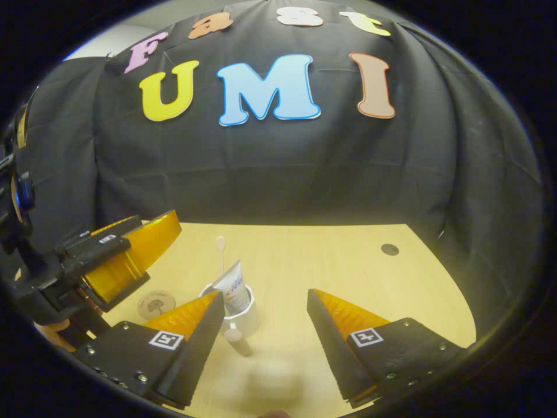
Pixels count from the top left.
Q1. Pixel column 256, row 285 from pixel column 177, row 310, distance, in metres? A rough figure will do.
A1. About 0.27 metres

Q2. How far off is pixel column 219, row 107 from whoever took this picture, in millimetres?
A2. About 539 millimetres

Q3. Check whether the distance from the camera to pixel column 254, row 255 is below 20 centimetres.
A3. Nope

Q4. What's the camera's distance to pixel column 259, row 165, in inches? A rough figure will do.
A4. About 24 inches

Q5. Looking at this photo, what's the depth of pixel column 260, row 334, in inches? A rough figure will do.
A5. About 9 inches

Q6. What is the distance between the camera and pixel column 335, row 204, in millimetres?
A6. About 633 millimetres

